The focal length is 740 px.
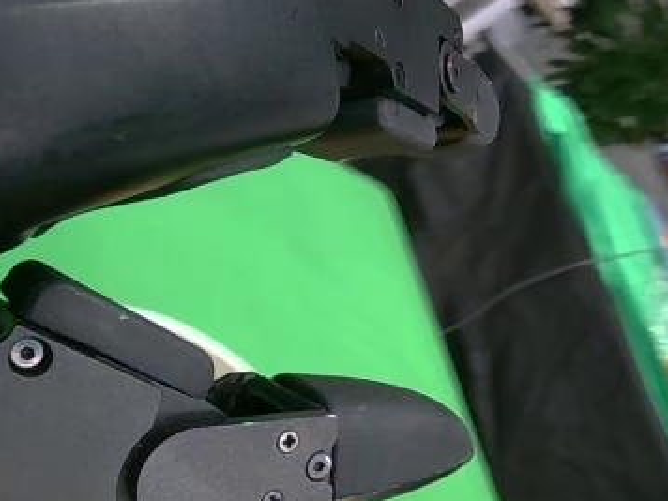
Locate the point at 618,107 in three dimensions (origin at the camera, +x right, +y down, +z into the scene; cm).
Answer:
(149.8, -74.7, 390.6)

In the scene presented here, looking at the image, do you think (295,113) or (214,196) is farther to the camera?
(214,196)

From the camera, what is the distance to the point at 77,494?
3.83 inches

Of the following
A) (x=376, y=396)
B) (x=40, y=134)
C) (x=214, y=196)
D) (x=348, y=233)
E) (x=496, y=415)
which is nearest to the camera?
(x=40, y=134)

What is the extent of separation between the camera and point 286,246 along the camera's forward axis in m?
0.553

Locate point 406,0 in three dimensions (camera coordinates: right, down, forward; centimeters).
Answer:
(1.4, -4.8, 14.7)

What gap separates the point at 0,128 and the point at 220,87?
2.6 cm

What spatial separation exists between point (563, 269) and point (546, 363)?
133 millimetres

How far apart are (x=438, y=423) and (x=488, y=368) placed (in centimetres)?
95.3

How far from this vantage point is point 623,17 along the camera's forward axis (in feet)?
12.228

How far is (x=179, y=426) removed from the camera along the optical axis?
10.5cm

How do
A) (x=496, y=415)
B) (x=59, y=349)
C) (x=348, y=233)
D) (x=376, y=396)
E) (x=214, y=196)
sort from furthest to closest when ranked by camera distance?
1. (x=496, y=415)
2. (x=348, y=233)
3. (x=214, y=196)
4. (x=376, y=396)
5. (x=59, y=349)

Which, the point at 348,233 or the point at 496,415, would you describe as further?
the point at 496,415

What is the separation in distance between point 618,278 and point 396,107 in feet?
3.086

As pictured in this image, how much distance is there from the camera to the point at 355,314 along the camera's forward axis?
1.924ft

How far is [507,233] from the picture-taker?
3.538ft

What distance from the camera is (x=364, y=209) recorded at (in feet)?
2.285

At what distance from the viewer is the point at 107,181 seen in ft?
0.257

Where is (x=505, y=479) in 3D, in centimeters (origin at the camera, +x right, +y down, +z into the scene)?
(23.9, 31.8, 98.8)

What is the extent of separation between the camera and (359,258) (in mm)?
639

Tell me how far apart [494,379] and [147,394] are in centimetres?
98.7

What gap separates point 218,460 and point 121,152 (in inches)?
1.99
